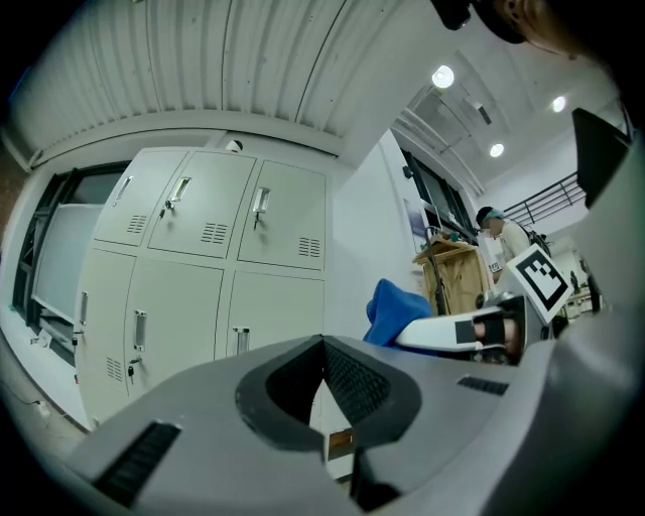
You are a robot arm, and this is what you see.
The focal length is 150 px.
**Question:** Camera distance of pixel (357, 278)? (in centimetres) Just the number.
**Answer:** 103.9

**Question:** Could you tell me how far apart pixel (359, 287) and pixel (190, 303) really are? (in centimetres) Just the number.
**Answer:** 93.1

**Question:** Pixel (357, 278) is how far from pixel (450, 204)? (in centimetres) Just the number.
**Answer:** 461.2

